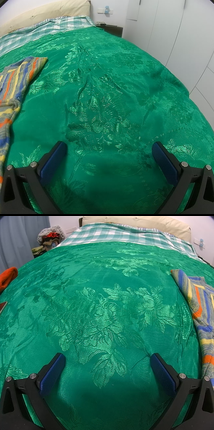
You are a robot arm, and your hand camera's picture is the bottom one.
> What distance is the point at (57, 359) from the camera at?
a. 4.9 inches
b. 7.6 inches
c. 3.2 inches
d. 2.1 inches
c
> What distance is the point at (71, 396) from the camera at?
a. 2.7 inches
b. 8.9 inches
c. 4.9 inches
a
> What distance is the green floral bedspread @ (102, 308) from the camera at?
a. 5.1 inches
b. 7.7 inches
a
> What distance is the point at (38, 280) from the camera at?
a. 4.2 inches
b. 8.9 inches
b
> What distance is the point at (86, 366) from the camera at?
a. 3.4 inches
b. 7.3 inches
a
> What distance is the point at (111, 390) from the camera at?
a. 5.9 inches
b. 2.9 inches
b
